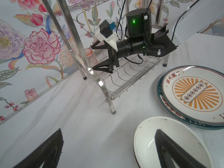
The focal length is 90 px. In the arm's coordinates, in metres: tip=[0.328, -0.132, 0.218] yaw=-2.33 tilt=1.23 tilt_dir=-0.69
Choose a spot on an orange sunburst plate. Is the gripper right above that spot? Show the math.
Orange sunburst plate: pixel (198, 93)
Going straight down, the gripper lands at: (124, 161)
Offset right in the image ≈ 0.254 m
Offset up in the image ≈ 0.148 m
Image right, in the arm's axes = (cos(yaw), sin(yaw)) = (cos(-2.33), sin(-2.33)) = (-0.688, -0.725)
Image up, in the arm's axes = (-sin(yaw), cos(yaw)) = (0.725, -0.688)
Move = offset right × image right + offset up × image up = 0.254 × (-0.688, -0.725) + 0.148 × (0.725, -0.688) = (-0.067, -0.286) m
Goal = tip + move = (0.328, -0.132) + (-0.067, -0.286) = (0.261, -0.418) m
Length of the move = √((-0.067)² + (-0.286)²) = 0.294 m
Lined up (within 0.02 m)? 0.294 ≥ 0.02, so no
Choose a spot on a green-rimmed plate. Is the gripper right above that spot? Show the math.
Green-rimmed plate: pixel (163, 101)
Going straight down, the gripper lands at: (124, 161)
Offset right in the image ≈ 0.143 m
Offset up in the image ≈ 0.131 m
Image right, in the arm's axes = (cos(yaw), sin(yaw)) = (cos(-2.33), sin(-2.33)) = (-0.688, -0.725)
Image up, in the arm's axes = (-sin(yaw), cos(yaw)) = (0.725, -0.688)
Move = offset right × image right + offset up × image up = 0.143 × (-0.688, -0.725) + 0.131 × (0.725, -0.688) = (-0.003, -0.194) m
Goal = tip + move = (0.328, -0.132) + (-0.003, -0.194) = (0.325, -0.326) m
Length of the move = √((-0.003)² + (-0.194)²) = 0.194 m
Lined up (within 0.02 m)? 0.194 ≥ 0.02, so no
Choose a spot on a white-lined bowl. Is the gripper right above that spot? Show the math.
White-lined bowl: pixel (147, 138)
Going straight down, the gripper lands at: (124, 161)
Offset right in the image ≈ 0.062 m
Offset up in the image ≈ 0.031 m
Image right, in the arm's axes = (cos(yaw), sin(yaw)) = (cos(-2.33), sin(-2.33)) = (-0.688, -0.725)
Image up, in the arm's axes = (-sin(yaw), cos(yaw)) = (0.725, -0.688)
Move = offset right × image right + offset up × image up = 0.062 × (-0.688, -0.725) + 0.031 × (0.725, -0.688) = (-0.020, -0.066) m
Goal = tip + move = (0.328, -0.132) + (-0.020, -0.066) = (0.308, -0.198) m
Length of the move = √((-0.020)² + (-0.066)²) = 0.069 m
Lined up (within 0.02 m)? 0.069 ≥ 0.02, so no
